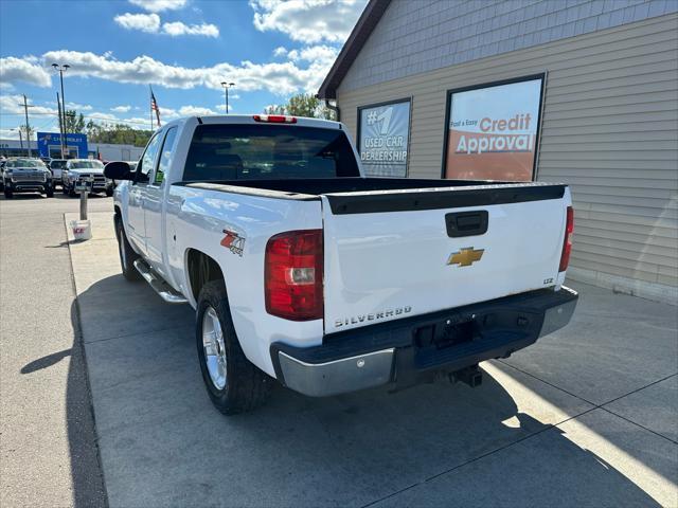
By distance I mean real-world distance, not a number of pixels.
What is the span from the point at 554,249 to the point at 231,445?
247cm

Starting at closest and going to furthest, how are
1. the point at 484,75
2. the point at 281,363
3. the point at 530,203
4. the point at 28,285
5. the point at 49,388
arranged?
the point at 281,363
the point at 530,203
the point at 49,388
the point at 28,285
the point at 484,75

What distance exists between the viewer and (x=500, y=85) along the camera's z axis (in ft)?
27.2

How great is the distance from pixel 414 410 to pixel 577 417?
111 cm

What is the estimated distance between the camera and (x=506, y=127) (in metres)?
8.28

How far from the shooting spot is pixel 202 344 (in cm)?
345

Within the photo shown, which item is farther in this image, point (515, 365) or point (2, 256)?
point (2, 256)

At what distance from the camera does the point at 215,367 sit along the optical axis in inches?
132

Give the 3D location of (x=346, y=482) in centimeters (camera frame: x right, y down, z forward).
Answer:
(4, 124, 261)

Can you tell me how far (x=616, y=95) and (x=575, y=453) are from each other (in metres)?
5.58

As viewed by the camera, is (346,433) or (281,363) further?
(346,433)

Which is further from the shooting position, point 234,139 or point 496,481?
point 234,139

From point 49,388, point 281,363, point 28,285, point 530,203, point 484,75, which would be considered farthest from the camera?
point 484,75

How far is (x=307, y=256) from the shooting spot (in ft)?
7.40

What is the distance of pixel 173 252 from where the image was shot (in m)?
3.91

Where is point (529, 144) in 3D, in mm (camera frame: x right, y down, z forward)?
(3140, -1810, 7898)

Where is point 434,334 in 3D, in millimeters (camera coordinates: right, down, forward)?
(542, 458, 2705)

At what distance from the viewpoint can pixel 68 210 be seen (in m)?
17.1

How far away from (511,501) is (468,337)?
890 millimetres

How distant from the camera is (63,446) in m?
2.90

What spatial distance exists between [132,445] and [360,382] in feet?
5.10

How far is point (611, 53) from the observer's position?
6.62m

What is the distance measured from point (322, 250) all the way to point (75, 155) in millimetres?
69936
